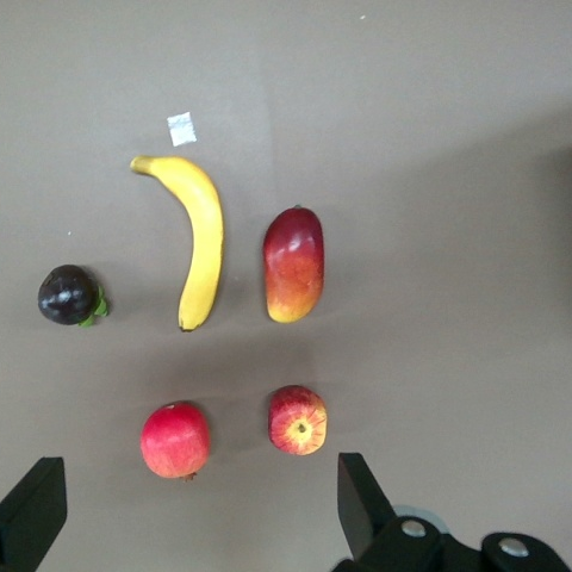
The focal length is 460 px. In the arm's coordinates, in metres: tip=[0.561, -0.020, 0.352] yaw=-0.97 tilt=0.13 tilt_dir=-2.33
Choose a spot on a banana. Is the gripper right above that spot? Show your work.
Banana: pixel (203, 238)
Going straight down, the gripper lands at: (215, 283)
Error right in the image ≈ -0.011 m
Error up in the image ≈ 0.048 m
Image right, in the arm's axes = (cos(yaw), sin(yaw)) = (cos(-0.97), sin(-0.97)) = (0.565, -0.825)
Image up, in the arm's axes = (-sin(yaw), cos(yaw)) = (0.825, 0.565)
Move = error right * image right + error up * image up = -0.011 * (0.565, -0.825) + 0.048 * (0.825, 0.565) = (0.033, 0.036) m
New position = tip + move = (0.561, -0.020) + (0.033, 0.036) = (0.594, 0.016) m
Distance to move = sqrt(0.033^2 + 0.036^2) = 0.049 m
Lined up (within 0.02 m)? 0.049 >= 0.02, so no
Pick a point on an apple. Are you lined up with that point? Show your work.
Apple: pixel (298, 420)
Going straight down, the gripper lands at: (215, 283)
Error right in the image ≈ 0.084 m
Error up in the image ≈ -0.143 m
Image right, in the arm's axes = (cos(yaw), sin(yaw)) = (cos(-0.97), sin(-0.97)) = (0.565, -0.825)
Image up, in the arm's axes = (-sin(yaw), cos(yaw)) = (0.825, 0.565)
Move = error right * image right + error up * image up = 0.084 * (0.565, -0.825) + (-0.143) * (0.825, 0.565) = (-0.071, -0.150) m
New position = tip + move = (0.561, -0.020) + (-0.071, -0.150) = (0.490, -0.170) m
Distance to move = sqrt((-0.071)^2 + (-0.150)^2) = 0.166 m
Lined up (within 0.02 m)? 0.166 >= 0.02, so no
